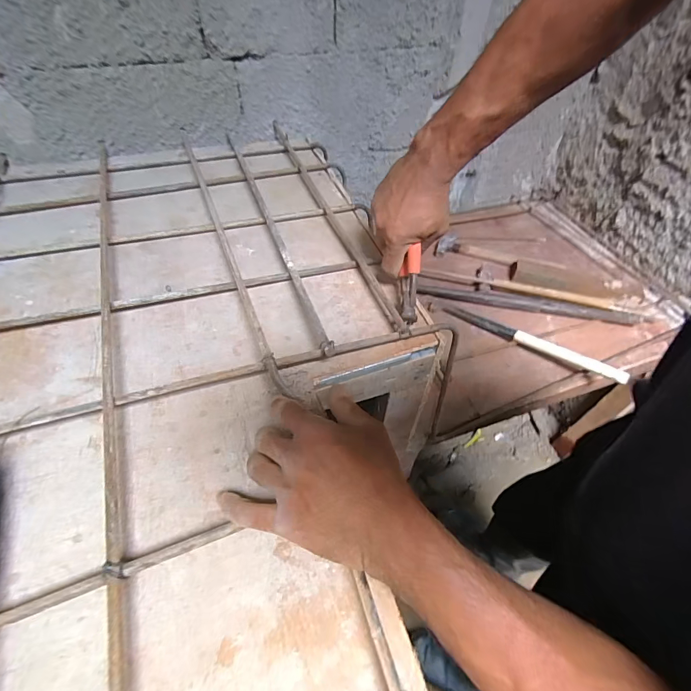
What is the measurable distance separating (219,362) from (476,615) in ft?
1.101

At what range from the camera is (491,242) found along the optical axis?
3.476ft

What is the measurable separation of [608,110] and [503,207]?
0.322 metres

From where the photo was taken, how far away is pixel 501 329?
82.1 centimetres

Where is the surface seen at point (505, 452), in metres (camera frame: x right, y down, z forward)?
(0.568, 0.380, 1.373)

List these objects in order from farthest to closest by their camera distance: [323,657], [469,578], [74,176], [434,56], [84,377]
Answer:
[434,56]
[74,176]
[84,377]
[323,657]
[469,578]

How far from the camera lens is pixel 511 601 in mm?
250

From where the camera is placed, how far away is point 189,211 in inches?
24.65

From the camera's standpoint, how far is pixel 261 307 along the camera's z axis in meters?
0.496

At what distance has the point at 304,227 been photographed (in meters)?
0.607

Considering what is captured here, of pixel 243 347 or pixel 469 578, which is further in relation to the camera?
pixel 243 347

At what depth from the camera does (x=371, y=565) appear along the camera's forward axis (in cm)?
27.2

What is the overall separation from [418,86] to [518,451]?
3.867 ft

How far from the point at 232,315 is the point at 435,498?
1.015m

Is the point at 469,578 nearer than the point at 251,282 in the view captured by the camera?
Yes

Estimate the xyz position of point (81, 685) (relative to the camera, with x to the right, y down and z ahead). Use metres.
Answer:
(-0.178, 0.229, 0.260)

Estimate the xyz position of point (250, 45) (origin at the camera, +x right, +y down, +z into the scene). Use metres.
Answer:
(-0.172, -0.542, 0.697)

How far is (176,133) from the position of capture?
0.756 metres

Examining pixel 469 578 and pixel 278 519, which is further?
pixel 278 519

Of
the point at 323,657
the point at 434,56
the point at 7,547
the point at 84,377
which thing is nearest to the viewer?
the point at 323,657

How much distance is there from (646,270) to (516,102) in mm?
887

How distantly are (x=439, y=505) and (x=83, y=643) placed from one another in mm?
1106

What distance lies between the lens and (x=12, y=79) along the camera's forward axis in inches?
24.42
